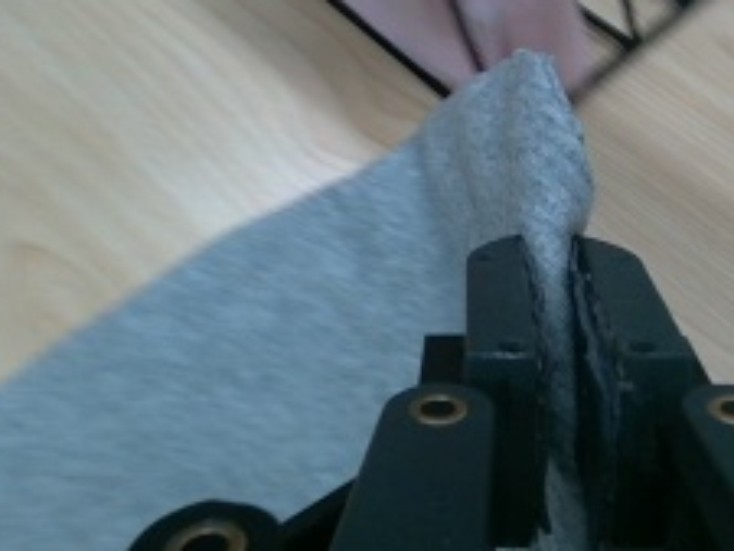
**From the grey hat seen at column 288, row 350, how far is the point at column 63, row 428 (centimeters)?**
My estimate is 6.5 centimeters.

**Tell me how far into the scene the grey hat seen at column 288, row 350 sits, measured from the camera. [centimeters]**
21.2 centimeters.

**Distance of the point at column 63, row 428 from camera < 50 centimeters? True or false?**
True.

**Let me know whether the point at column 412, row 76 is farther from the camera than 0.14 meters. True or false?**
True.

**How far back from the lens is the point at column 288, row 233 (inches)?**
9.0 inches.

